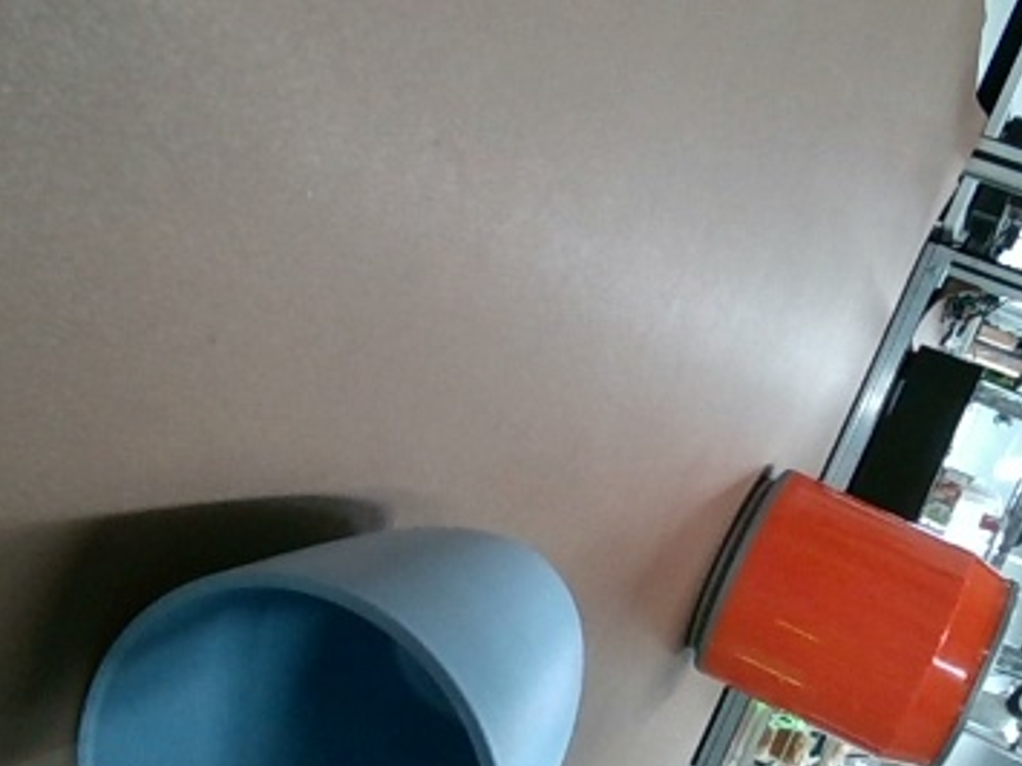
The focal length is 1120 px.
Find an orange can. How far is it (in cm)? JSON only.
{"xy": [847, 617], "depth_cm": 81.2}
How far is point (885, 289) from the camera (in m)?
1.146
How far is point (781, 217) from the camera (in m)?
0.552
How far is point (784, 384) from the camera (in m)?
0.791
